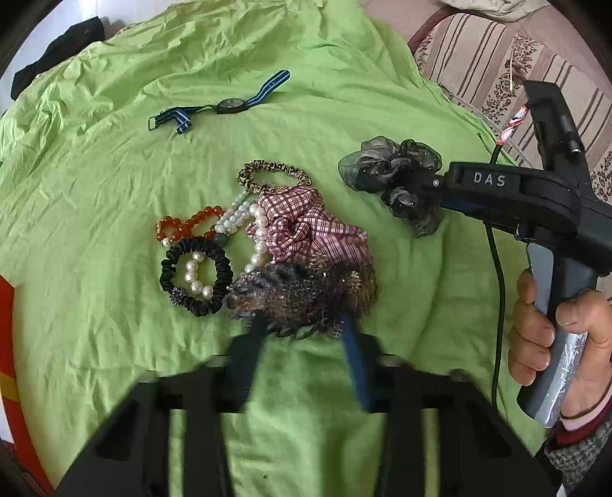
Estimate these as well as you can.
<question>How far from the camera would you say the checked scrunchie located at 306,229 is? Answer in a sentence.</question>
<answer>From the viewpoint of this photo, the checked scrunchie located at 306,229 is 16.0 cm away.</answer>
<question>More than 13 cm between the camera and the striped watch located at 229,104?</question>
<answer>Yes</answer>
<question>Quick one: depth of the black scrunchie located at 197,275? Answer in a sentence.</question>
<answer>The camera is separated from the black scrunchie located at 197,275 by 15.4 cm.</answer>
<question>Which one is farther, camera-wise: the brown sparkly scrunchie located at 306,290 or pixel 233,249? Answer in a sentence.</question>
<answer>Of the brown sparkly scrunchie located at 306,290 and pixel 233,249, the camera is farther from pixel 233,249.</answer>
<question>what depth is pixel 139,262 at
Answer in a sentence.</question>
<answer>The distance from the camera to pixel 139,262 is 14.8 cm.</answer>
